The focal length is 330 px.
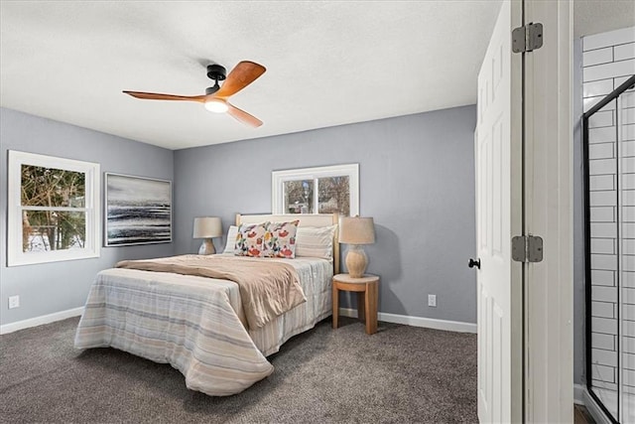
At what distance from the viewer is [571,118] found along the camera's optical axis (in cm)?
107

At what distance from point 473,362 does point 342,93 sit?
2.53 meters

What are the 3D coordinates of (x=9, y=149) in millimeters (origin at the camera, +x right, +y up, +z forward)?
(-3182, 646, 3404)

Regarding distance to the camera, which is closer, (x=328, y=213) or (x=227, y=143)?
(x=328, y=213)

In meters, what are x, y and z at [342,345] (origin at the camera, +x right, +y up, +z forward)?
(0.23, -1.20, 2.98)

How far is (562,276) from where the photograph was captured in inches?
41.6

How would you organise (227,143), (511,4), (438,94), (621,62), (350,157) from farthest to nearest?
1. (227,143)
2. (350,157)
3. (438,94)
4. (621,62)
5. (511,4)

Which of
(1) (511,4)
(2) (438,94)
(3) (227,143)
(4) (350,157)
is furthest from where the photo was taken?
(3) (227,143)

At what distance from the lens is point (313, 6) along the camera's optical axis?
181cm

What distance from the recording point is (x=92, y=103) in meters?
3.26

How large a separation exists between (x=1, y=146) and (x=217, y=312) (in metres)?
3.11

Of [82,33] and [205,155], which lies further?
[205,155]

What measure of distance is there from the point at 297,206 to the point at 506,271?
331cm

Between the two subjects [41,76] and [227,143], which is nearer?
[41,76]

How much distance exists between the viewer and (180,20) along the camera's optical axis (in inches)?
75.8

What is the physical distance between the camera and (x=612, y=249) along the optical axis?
1909mm

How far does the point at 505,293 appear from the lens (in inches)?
47.8

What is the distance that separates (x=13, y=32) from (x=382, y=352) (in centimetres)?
345

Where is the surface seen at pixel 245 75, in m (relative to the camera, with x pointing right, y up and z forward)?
(-0.44, 0.84, 2.03)

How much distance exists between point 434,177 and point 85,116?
387 cm

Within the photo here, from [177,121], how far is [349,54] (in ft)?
7.89

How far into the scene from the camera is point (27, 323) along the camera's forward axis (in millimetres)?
3512

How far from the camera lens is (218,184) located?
490 cm
